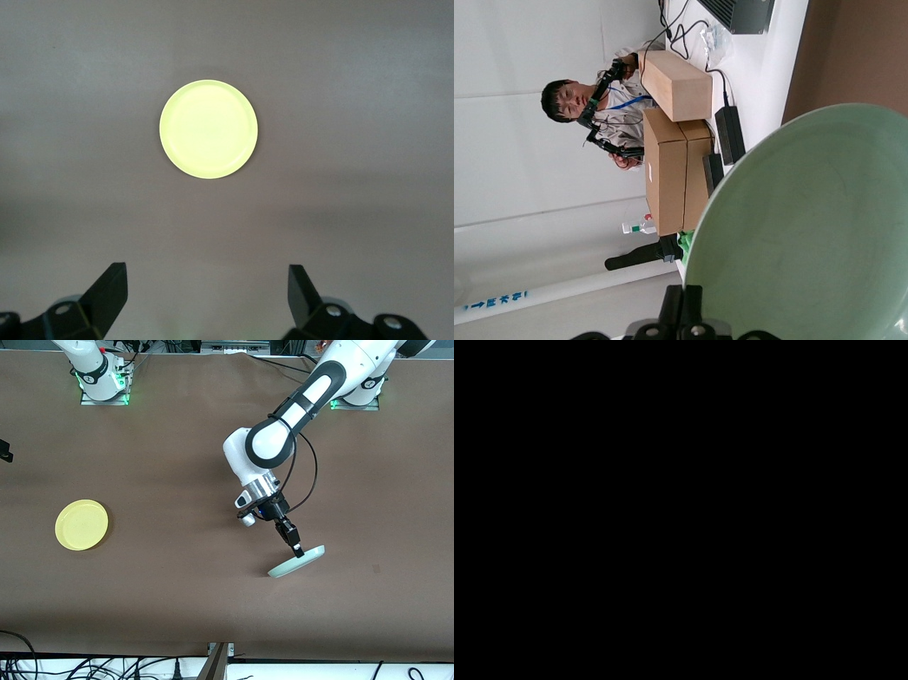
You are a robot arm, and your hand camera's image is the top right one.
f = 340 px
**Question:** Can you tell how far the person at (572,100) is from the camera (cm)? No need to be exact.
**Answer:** 155 centimetres

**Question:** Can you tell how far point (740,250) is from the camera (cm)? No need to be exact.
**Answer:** 17 centimetres

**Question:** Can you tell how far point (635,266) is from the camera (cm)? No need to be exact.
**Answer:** 257 centimetres

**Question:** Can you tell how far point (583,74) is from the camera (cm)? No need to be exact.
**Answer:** 183 centimetres

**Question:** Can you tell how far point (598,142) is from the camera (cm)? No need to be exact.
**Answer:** 153 centimetres

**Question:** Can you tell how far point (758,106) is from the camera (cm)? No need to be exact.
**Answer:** 53 centimetres

